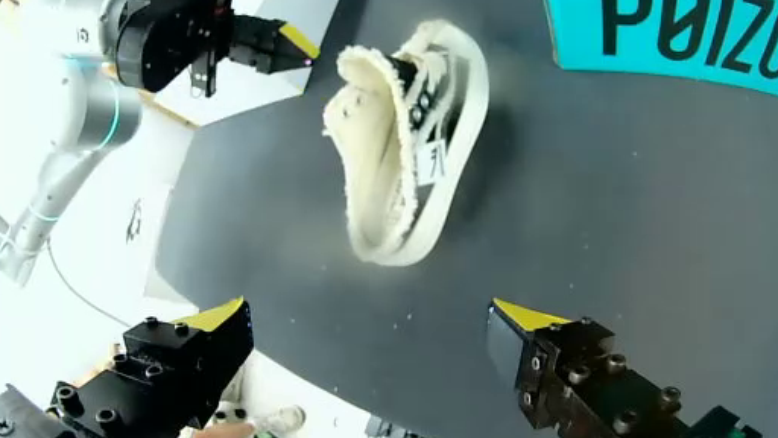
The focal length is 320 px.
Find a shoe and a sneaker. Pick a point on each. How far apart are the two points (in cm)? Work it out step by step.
Shoe: at (286, 418), depth ~ 108.1 cm
Sneaker: at (404, 122), depth ~ 23.8 cm
Difference across the image ~ 107.5 cm
Depth difference = 108.1 - 23.8 = 84.3 cm
Straight-line distance = sqrt(difference across the image**2 + depth difference**2) = sqrt(107.5**2 + 84.3**2) = 136.6 cm
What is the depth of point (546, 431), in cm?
17.7
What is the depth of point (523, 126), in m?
0.279
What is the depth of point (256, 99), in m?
0.531
